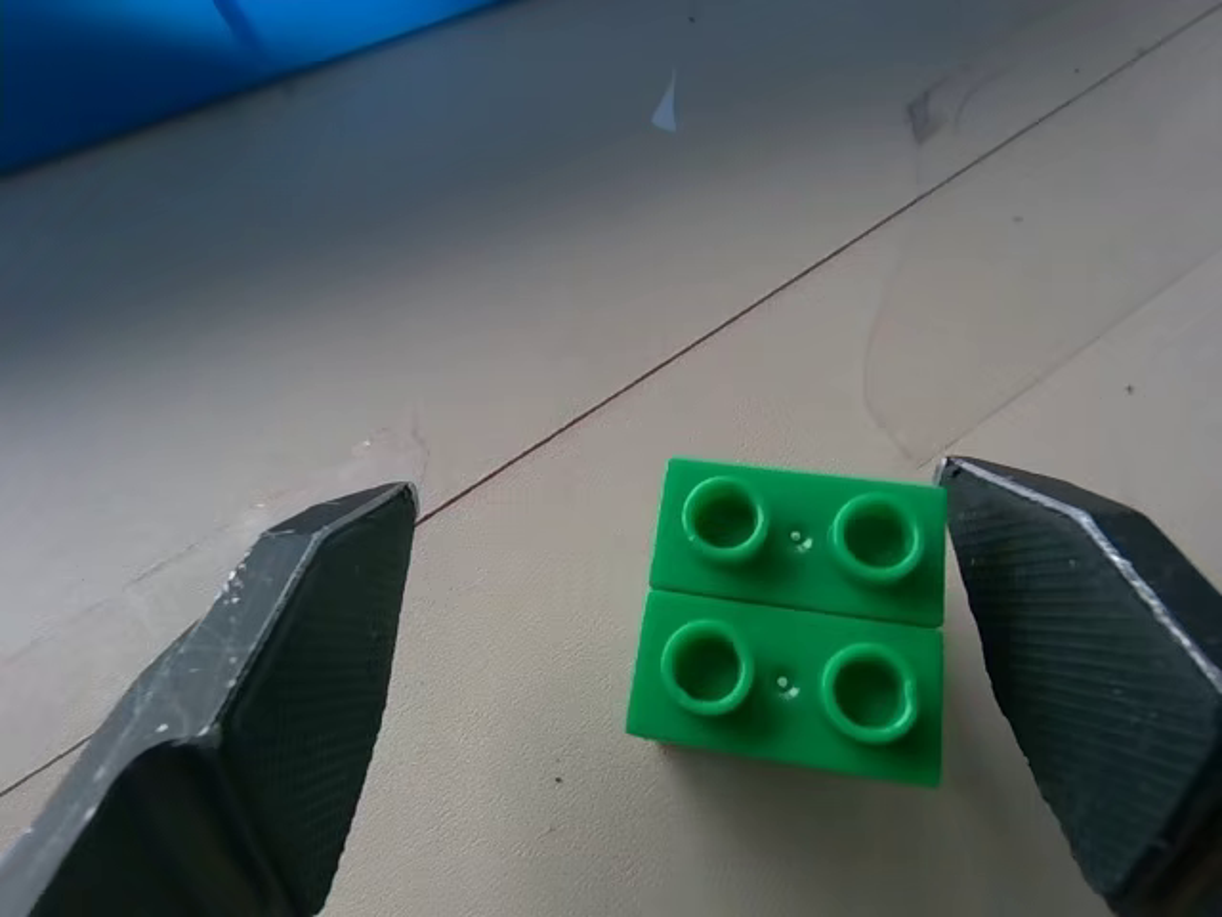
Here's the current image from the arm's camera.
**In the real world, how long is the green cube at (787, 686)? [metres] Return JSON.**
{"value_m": 0.034}

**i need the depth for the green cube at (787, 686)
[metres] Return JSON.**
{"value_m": 0.084}

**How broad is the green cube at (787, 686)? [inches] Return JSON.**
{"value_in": 0.7}

